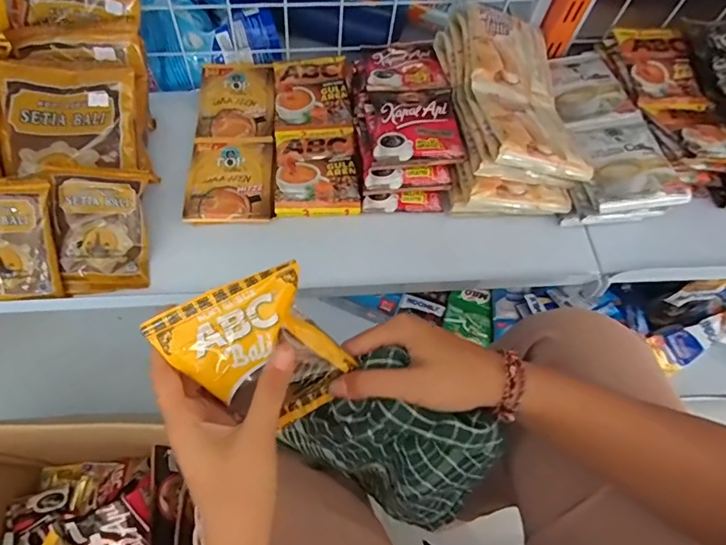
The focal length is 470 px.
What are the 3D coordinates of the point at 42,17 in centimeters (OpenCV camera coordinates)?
(-33.1, -26.3, 45.4)

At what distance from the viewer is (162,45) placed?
1.767ft

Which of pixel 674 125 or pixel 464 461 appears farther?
pixel 674 125

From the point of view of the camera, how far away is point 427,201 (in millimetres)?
501

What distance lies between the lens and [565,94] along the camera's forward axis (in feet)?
1.774

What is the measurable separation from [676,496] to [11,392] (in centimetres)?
95.6

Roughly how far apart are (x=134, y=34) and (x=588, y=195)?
0.486 m

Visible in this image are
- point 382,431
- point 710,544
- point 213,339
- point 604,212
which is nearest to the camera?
point 213,339

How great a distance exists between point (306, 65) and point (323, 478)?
0.448 meters

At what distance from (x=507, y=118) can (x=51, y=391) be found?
902mm

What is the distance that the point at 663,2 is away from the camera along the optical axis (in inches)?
22.57

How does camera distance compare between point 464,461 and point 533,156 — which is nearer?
point 464,461

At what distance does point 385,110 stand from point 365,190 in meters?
0.080

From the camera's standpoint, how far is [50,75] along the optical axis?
436 millimetres

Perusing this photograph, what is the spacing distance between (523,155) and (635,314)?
0.529 m

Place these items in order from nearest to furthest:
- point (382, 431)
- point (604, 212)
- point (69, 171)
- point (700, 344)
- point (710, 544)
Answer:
point (382, 431)
point (710, 544)
point (69, 171)
point (604, 212)
point (700, 344)

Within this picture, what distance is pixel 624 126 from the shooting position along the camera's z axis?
0.512 metres

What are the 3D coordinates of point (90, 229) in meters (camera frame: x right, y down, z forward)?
(-0.262, -0.041, 0.428)

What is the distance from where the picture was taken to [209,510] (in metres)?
0.248

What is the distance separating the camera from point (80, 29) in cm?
45.2

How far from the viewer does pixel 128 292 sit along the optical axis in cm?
44.0

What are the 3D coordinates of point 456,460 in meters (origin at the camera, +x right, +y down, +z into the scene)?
(0.068, 0.139, 0.355)

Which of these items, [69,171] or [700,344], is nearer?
[69,171]
